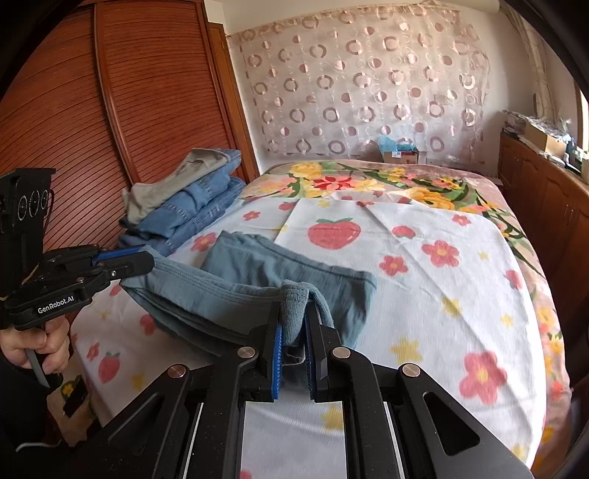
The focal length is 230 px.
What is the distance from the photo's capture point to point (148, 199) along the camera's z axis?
0.367 meters

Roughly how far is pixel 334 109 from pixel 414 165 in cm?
97.4

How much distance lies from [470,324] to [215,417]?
239 millimetres

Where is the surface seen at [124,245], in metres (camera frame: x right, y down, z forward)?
(-0.332, -0.023, 0.384)

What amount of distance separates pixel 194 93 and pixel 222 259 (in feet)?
3.678

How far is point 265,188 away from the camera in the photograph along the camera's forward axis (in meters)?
1.188

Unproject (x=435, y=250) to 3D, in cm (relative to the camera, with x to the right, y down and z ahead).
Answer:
(19.5, -0.9, 26.6)

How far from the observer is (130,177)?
717 mm

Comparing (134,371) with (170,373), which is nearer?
(170,373)

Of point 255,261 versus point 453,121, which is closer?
point 255,261

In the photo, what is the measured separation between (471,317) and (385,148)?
6.020 ft

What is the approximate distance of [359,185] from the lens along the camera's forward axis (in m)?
1.074

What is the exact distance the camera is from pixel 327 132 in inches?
73.83

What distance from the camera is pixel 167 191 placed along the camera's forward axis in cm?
37.8

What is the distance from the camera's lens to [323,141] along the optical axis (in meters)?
1.948

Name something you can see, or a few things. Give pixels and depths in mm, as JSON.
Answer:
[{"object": "bed", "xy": [423, 294], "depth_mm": 220}]

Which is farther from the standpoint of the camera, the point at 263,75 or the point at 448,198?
the point at 263,75

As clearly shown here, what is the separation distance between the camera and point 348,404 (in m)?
0.057
